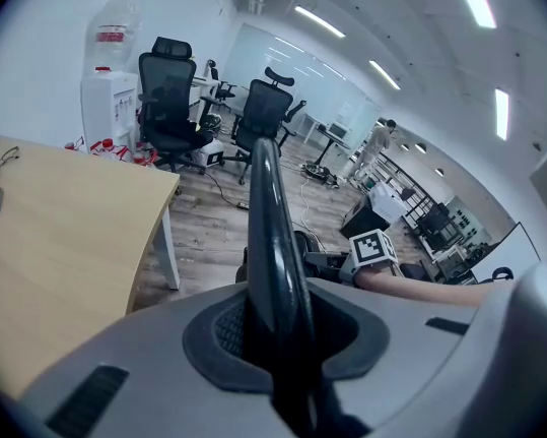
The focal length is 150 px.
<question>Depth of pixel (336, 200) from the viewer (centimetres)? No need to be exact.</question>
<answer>239</answer>
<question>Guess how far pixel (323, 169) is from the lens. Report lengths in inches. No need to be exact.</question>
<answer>108</answer>
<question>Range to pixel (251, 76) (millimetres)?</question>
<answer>3237</answer>
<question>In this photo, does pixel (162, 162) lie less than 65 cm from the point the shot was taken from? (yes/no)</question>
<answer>No</answer>
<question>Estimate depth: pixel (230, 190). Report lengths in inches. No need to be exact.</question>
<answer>60</answer>
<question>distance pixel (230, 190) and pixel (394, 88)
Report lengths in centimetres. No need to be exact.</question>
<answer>659</answer>
